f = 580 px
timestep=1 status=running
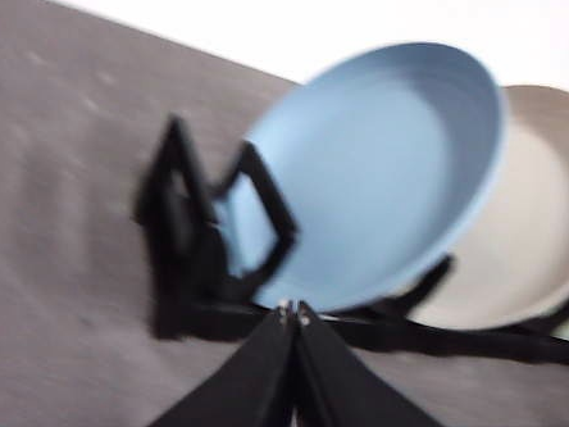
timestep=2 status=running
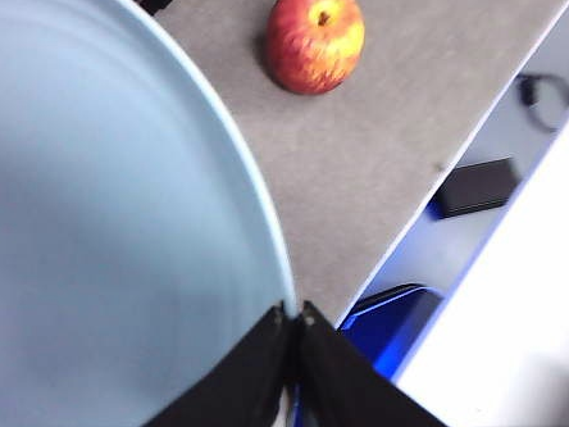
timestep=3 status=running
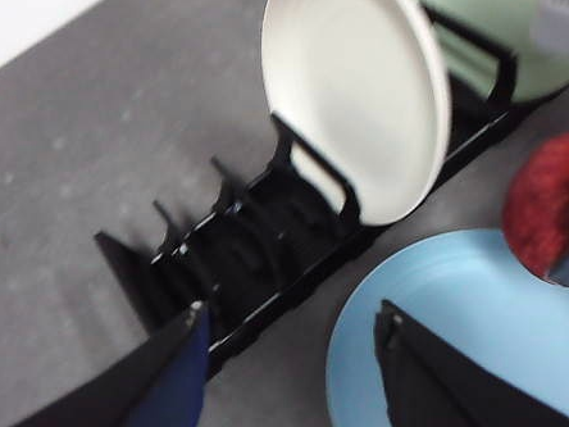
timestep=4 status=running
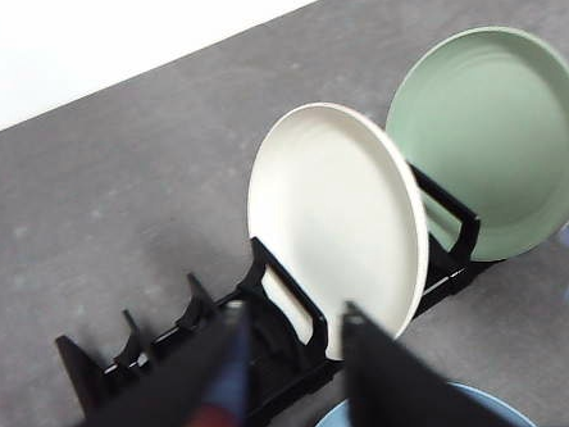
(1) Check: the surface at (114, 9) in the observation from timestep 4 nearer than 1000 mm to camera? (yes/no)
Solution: Yes
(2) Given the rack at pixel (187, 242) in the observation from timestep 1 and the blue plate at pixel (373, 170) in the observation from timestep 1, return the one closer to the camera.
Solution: The rack
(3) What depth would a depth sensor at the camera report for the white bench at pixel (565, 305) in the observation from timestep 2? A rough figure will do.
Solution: 420 mm
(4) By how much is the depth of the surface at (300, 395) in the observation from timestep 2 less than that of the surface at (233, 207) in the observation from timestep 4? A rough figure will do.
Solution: 506 mm
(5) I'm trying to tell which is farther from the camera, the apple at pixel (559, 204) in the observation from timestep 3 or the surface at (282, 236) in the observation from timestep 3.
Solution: The surface at (282, 236) in the observation from timestep 3
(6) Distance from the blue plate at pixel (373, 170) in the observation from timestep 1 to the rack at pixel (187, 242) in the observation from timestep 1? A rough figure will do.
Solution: 140 mm
